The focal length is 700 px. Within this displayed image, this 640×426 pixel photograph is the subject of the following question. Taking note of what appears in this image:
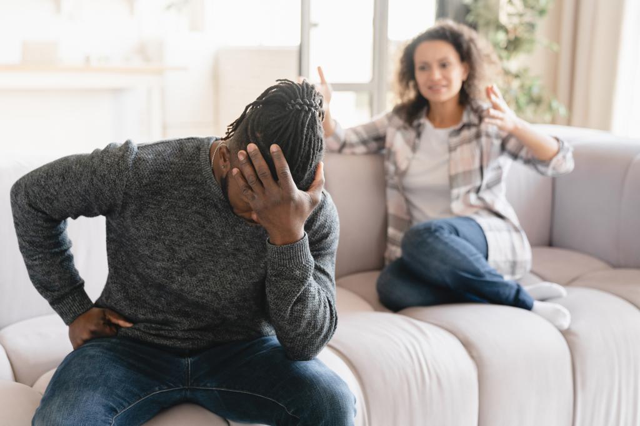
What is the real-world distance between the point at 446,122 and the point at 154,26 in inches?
141

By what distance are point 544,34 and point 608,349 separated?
284 cm

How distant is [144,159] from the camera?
118cm

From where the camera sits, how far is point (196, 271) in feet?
3.91

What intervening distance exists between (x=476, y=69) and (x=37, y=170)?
1367mm

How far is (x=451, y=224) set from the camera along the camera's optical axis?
1883 mm

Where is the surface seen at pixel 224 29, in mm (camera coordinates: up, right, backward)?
(1430, -743, -5426)

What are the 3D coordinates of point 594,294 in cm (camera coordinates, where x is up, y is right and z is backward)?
(-22, 73, -187)

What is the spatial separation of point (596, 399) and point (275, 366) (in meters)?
0.89

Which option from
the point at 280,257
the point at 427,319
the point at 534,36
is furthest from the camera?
the point at 534,36

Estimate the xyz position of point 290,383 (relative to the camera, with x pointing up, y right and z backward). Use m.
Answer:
(-0.28, -0.05, -1.12)

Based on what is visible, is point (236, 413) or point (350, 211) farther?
point (350, 211)

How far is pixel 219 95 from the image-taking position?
543cm

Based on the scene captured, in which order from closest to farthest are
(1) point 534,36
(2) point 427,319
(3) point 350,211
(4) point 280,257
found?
(4) point 280,257, (2) point 427,319, (3) point 350,211, (1) point 534,36

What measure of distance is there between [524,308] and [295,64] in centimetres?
361

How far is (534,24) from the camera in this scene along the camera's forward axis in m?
3.80

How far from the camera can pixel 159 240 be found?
1182 millimetres

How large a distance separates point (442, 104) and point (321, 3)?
2572 mm

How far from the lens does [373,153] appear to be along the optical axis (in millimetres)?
2178

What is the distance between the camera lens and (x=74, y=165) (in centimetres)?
116

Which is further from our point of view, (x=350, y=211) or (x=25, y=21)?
(x=25, y=21)

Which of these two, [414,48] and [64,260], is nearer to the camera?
[64,260]

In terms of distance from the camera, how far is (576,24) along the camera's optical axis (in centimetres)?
392
